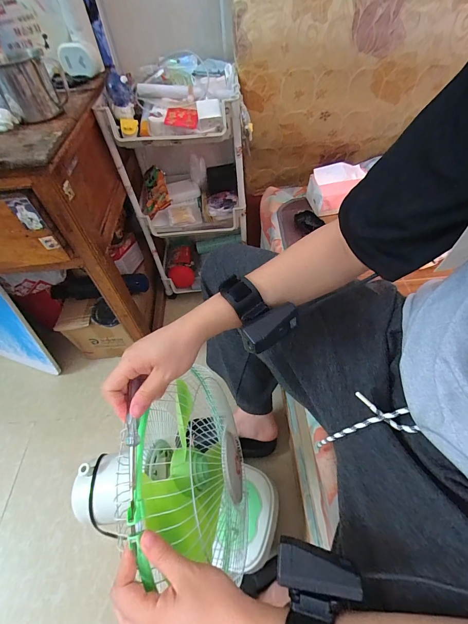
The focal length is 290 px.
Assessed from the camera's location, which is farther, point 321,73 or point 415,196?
point 321,73

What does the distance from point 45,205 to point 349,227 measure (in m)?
0.464

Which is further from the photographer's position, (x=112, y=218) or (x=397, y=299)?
(x=112, y=218)

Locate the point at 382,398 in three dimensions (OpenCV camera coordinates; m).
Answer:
(0.182, 0.106, 0.357)

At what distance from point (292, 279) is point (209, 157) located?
65.4 cm

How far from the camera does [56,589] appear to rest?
62.3 centimetres

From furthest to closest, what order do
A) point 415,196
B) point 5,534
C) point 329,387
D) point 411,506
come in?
1. point 5,534
2. point 329,387
3. point 411,506
4. point 415,196

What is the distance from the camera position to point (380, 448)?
0.333 meters

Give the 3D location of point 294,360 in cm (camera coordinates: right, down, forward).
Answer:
(9.0, 7.1, 42.8)

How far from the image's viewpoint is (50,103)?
0.467 meters

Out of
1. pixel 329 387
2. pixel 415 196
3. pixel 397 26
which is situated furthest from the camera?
pixel 397 26

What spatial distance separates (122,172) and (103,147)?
0.071 metres

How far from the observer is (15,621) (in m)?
0.594

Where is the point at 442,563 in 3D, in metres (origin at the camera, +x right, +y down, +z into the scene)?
(0.193, 0.233, 0.270)

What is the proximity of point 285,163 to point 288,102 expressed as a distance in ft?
0.510

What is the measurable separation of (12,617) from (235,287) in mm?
838

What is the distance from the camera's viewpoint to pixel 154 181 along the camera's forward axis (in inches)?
31.99

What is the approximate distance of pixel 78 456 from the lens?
785mm

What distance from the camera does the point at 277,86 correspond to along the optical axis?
67.0 centimetres

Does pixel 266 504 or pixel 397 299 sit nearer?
pixel 397 299

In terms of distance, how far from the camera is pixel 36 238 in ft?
1.626

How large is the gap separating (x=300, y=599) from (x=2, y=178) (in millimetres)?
618

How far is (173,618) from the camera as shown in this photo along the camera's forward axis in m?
0.235
